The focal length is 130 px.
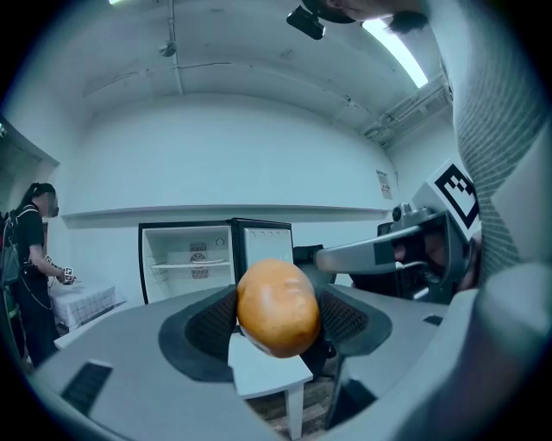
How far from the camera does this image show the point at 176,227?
43.5 cm

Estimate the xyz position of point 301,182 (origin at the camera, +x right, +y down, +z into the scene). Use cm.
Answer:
(29.5, -43.8, 147.2)

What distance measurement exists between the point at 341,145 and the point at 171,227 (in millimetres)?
2505

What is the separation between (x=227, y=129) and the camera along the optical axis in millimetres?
1307

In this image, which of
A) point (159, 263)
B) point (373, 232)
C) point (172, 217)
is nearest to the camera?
point (159, 263)

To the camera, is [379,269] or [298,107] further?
[298,107]

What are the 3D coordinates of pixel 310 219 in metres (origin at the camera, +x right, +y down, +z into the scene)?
(0.411, -0.003, 1.509)

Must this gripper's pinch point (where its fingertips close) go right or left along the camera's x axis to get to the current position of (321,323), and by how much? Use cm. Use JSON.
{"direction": "right", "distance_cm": 2.4}

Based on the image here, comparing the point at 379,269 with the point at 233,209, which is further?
the point at 233,209

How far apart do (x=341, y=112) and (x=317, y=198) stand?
1.856m

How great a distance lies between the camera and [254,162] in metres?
1.336

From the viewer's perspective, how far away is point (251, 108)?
1.493m

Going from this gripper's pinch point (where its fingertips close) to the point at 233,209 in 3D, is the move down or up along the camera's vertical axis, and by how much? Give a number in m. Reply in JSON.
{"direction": "up", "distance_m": 0.150}

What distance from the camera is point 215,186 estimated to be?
1162 millimetres

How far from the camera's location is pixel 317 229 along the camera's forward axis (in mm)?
1515

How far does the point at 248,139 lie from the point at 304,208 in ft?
3.452

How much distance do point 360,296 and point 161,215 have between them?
150.5cm

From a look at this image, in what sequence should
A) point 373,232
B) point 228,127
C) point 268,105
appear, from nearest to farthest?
1. point 228,127
2. point 268,105
3. point 373,232

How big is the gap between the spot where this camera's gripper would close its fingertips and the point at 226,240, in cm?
64.4

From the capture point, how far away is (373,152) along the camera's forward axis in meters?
2.303

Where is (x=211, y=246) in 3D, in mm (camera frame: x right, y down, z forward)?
(-348, 148, 653)

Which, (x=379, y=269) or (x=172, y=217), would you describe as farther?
(x=172, y=217)

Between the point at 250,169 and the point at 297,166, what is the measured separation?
1.907ft

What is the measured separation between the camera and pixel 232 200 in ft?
3.913

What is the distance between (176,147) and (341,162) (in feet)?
7.210

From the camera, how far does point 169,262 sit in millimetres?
553

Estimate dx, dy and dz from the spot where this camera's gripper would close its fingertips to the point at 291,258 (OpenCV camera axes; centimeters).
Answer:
(8.5, 18.0, 63.7)
